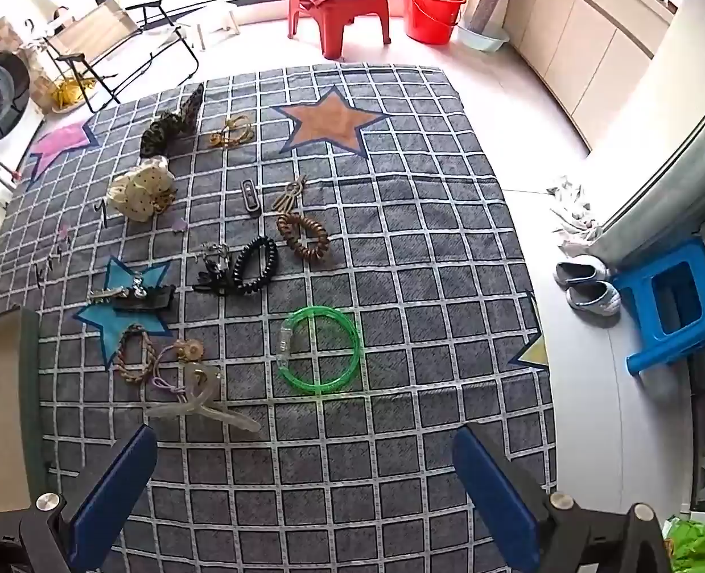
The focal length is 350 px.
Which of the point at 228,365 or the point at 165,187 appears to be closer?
the point at 228,365

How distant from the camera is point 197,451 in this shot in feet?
0.885

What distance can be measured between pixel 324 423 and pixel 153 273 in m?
0.240

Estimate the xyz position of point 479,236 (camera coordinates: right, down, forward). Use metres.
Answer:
(0.143, -0.057, 0.373)

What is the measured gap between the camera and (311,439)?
0.927 feet

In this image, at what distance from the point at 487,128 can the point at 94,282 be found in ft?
4.641

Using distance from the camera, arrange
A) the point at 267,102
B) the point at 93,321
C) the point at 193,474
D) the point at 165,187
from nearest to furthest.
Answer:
the point at 193,474 < the point at 93,321 < the point at 165,187 < the point at 267,102

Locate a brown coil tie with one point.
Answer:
(303, 236)

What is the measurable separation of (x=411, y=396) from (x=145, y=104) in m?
0.591

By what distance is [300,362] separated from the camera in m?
0.310

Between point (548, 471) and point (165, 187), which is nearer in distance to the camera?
point (548, 471)

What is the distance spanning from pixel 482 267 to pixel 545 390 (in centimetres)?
14.4

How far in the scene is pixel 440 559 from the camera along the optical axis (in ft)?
0.797

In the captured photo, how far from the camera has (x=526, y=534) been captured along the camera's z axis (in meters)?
0.061

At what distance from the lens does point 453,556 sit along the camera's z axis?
24.4cm

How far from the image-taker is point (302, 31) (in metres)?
1.513

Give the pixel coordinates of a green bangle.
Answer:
[321,348]

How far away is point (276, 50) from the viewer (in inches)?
56.02

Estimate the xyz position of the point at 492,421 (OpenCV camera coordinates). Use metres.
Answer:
(0.136, 0.122, 0.296)

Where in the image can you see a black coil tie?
[259, 266]

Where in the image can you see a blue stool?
(676, 302)
